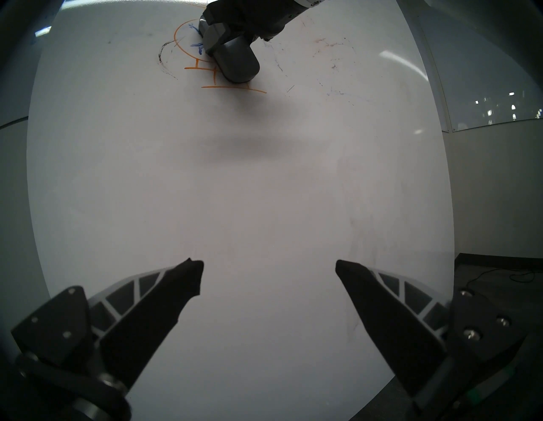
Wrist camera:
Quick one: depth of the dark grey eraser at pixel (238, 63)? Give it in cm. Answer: 26.4 cm
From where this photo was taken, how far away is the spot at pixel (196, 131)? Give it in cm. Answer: 26.4 cm
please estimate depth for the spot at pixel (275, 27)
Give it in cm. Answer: 22.1 cm
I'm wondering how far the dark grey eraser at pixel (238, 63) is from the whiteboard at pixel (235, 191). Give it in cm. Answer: 17.8 cm
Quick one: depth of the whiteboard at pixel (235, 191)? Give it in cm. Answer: 28.9 cm
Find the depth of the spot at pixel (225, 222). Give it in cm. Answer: 27.9 cm
